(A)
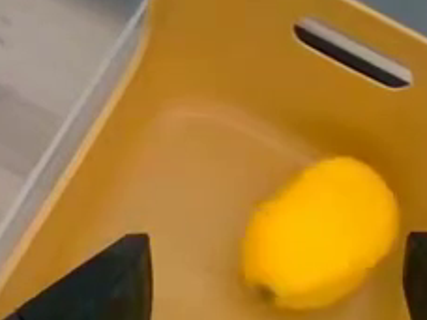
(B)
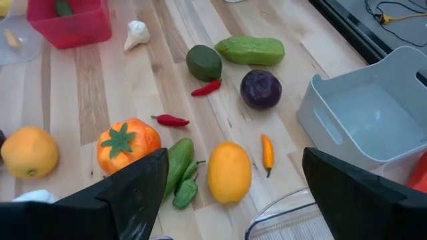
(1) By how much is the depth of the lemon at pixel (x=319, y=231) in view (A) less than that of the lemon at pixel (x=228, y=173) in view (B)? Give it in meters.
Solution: 0.047 meters
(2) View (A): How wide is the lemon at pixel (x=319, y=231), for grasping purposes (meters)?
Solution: 0.042 meters
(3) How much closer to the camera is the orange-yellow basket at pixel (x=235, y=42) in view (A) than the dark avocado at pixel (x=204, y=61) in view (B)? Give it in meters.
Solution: 0.132 meters
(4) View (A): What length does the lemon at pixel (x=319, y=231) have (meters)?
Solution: 0.060 meters
